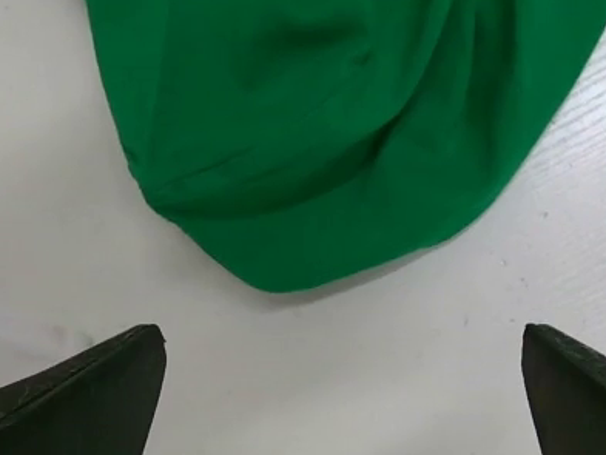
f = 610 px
**How much distance separates the camera from the surface at (236, 229)? (Unit: centimeters) A rough figure will do.**
About 26cm

**Find the real distance, not the image one, between the surface at (545, 272) and the surface at (2, 134). (Unit: centimeters) A rough figure will do.**
About 28cm

**Could you estimate how far the surface at (329, 155) is from the camera? (Unit: centimeters) A rough figure will do.**
About 24cm

